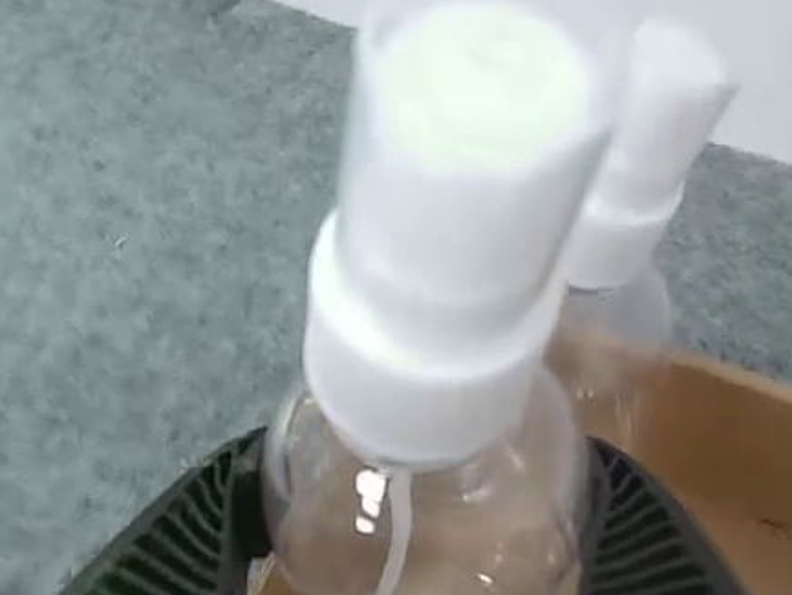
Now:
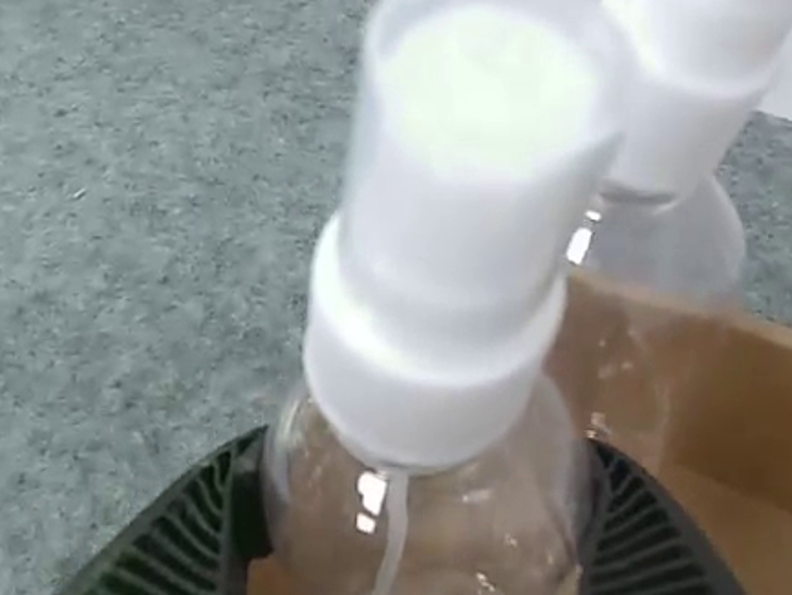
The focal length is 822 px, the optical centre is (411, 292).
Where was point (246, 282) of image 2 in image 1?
[273, 322]
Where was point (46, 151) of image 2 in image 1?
[89, 201]
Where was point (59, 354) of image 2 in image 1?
[113, 390]
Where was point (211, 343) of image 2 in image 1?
[244, 378]
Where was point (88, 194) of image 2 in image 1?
[129, 242]
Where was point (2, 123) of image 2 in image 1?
[48, 176]
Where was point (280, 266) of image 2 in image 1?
[301, 305]
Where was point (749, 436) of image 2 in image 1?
[703, 453]
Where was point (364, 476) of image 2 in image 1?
moved
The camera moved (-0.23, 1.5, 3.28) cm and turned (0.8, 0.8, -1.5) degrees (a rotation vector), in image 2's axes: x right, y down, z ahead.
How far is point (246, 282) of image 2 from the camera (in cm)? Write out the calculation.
Same point in image 1: (273, 322)
Lens distortion: small
With the camera's turn undone = (273, 322) rotated by (-0.8, -0.8, 1.5) degrees = (260, 330)
Disparity in y = 330 - 282 = 48 px
Pixels from centre = 330 - 292 = 38 px
Depth = (focal length * move down - pixels from centre * move ahead) / disparity = (822 * 1.5 - 38 * 3.28) / 48 = (1233 - 124.64) / 48 = 1108.36 / 48 = 23.1 cm
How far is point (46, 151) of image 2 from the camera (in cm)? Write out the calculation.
Same point in image 1: (89, 201)
Lens distortion: small
With the camera's turn undone = (89, 201) rotated by (-0.8, -0.8, 1.5) degrees = (79, 204)
Disparity in y = 204 - 151 = 53 px
Pixels from centre = 204 - 292 = -88 px
Depth = (focal length * move down - pixels from centre * move ahead) / disparity = (822 * 1.5 - (-88) * 3.28) / 53 = (1233 - (-288.64)) / 53 = 1521.64 / 53 = 28.7 cm
